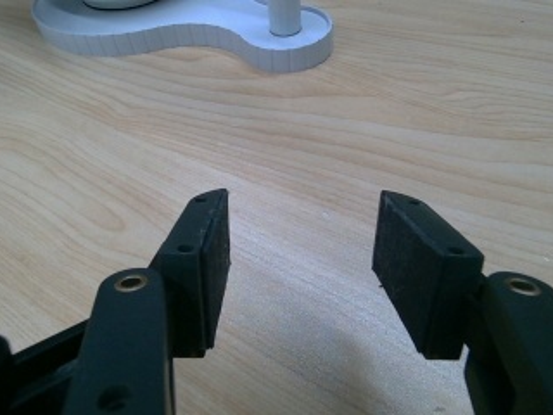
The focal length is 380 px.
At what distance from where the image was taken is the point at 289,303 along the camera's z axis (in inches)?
5.31

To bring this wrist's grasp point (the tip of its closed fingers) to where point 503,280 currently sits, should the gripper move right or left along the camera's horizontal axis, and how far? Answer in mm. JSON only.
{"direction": "right", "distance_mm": 34}

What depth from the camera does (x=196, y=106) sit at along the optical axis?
21.2 centimetres

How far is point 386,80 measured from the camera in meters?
0.22

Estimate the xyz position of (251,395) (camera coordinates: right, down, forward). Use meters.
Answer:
(-0.008, 0.058, 0.117)

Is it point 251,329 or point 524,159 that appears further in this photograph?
point 524,159

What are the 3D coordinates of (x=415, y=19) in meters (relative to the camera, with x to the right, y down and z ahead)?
(0.096, -0.130, 0.259)

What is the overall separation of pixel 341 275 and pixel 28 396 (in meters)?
0.10

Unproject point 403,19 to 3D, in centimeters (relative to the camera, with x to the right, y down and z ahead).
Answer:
(8.8, -13.0, 26.0)

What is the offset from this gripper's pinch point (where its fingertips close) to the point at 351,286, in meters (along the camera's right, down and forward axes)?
(0.020, 0.022, 0.025)

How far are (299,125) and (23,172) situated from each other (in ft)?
0.47

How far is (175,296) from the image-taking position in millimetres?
74

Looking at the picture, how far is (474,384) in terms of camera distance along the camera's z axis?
6.9 cm

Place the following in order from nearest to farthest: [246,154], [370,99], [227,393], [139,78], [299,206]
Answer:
[227,393]
[299,206]
[246,154]
[370,99]
[139,78]

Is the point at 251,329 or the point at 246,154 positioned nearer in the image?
the point at 251,329

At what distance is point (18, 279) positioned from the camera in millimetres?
148

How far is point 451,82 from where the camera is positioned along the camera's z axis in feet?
0.69

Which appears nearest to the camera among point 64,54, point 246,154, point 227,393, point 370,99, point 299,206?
point 227,393

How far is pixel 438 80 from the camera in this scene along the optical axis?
0.21 meters

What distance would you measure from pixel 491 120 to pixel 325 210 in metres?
0.10

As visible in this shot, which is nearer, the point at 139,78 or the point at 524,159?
the point at 524,159

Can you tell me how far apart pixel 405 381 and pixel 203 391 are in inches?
2.49

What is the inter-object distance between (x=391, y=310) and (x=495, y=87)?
149 mm

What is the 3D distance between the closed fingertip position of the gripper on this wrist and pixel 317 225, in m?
0.04

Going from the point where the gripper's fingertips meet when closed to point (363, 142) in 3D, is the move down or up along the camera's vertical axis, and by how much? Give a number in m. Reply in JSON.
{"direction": "up", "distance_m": 0.038}

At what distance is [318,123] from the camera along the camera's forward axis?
196mm

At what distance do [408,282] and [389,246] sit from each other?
1.2 centimetres
